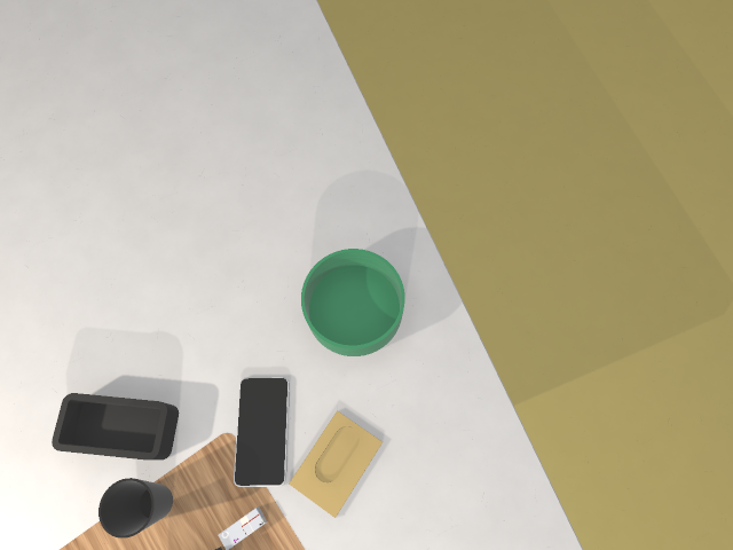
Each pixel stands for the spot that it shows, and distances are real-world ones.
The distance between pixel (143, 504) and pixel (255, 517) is 16.2 centimetres.
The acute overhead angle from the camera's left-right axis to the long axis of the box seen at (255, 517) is 34 deg.
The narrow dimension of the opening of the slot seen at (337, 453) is 3.6 centimetres.
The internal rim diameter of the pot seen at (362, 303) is 14.0 centimetres.
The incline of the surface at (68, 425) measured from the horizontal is 89 deg.
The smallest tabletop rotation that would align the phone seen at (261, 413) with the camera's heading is 2 deg.
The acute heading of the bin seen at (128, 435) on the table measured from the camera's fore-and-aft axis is 82 deg.
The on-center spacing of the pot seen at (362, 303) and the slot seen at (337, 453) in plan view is 21.5 centimetres.
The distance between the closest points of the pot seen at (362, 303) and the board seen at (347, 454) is 8.1 centimetres.
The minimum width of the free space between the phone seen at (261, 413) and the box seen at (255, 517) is 2.6 centimetres.
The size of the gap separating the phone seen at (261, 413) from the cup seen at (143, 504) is 8.7 centimetres.
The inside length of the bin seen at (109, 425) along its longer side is 13.2 centimetres.
